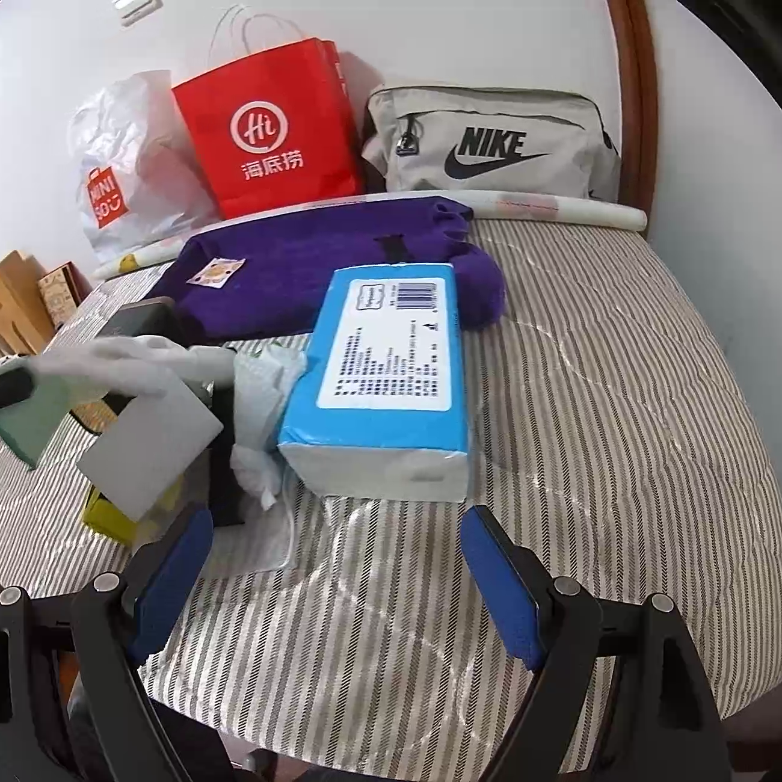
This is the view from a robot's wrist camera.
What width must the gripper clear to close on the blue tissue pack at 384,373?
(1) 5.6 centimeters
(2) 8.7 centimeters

(2)

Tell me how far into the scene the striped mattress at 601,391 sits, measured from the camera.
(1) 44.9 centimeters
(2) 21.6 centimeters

(2)

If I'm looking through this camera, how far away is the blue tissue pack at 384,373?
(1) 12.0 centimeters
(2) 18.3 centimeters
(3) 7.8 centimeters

(2)

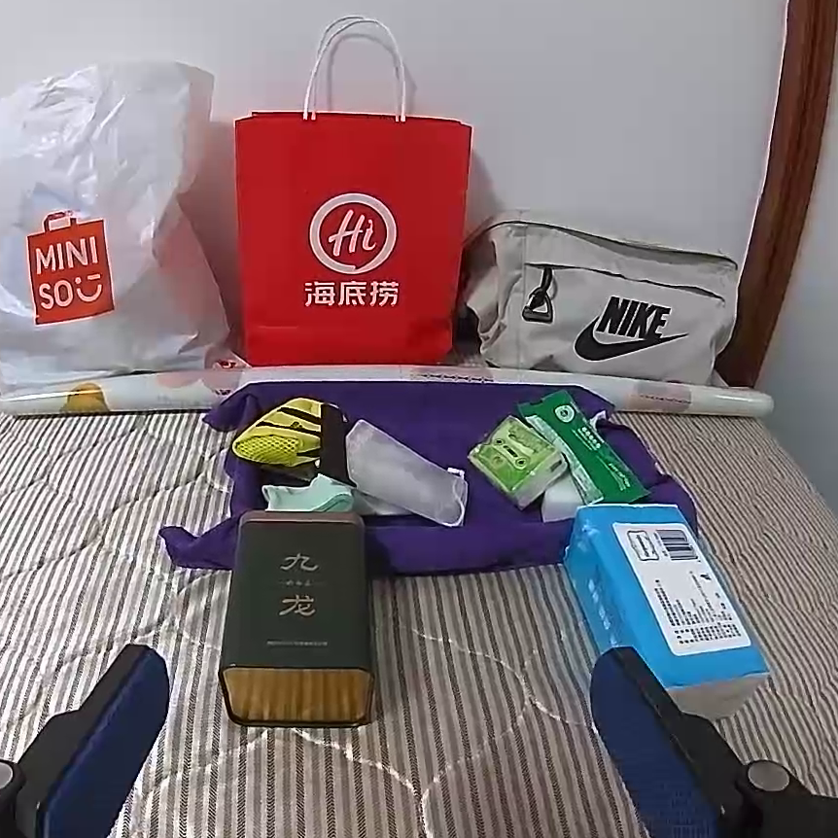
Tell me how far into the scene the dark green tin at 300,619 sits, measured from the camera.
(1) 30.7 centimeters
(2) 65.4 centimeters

(1)

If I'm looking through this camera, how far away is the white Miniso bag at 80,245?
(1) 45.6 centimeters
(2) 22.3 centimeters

(1)

